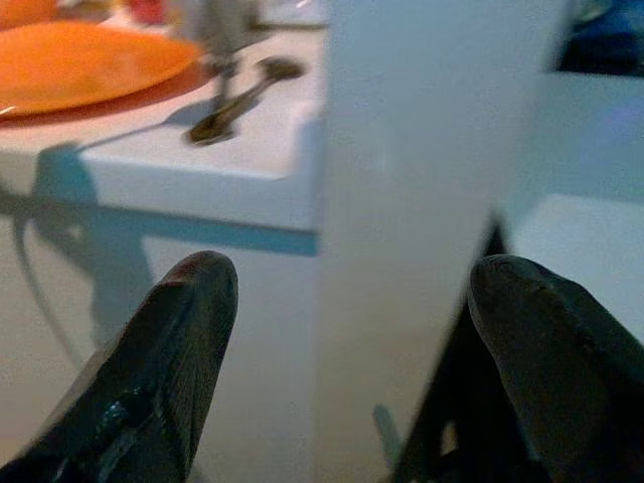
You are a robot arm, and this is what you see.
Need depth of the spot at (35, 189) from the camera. approximately 10.5 in
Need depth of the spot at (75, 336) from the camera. approximately 15.3 in
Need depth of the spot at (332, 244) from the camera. approximately 9.4 in
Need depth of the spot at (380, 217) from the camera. approximately 8.7 in
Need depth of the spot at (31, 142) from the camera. approximately 10.0 in
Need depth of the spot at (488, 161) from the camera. approximately 7.3 in
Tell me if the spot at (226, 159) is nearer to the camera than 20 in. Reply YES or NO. YES
